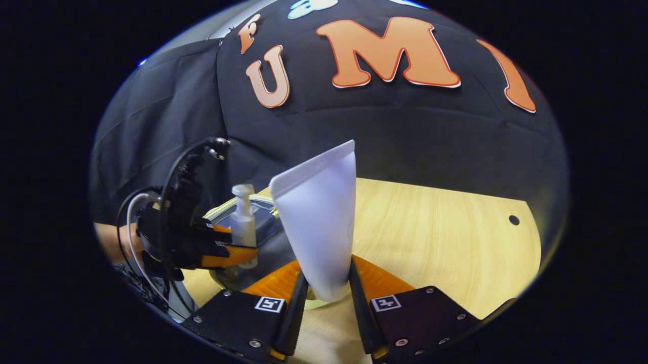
which farther the white tube @ (x=319, y=227) or pixel (x=235, y=178) ... pixel (x=235, y=178)
which farther pixel (x=438, y=242) or pixel (x=316, y=154) ... pixel (x=316, y=154)
which farther pixel (x=401, y=105) or pixel (x=399, y=81) ... pixel (x=401, y=105)
which farther pixel (x=436, y=110) or pixel (x=266, y=282) ... pixel (x=436, y=110)
Distance (pixel (x=399, y=81), the white tube @ (x=319, y=227)) ... 44 centimeters
Euclidean pixel (x=316, y=154)–pixel (x=235, y=178) ... 53 centimeters
pixel (x=401, y=105) to pixel (x=438, y=242) dist ... 40 centimeters
Distance (pixel (x=266, y=282), pixel (x=436, y=110)) ... 49 centimeters
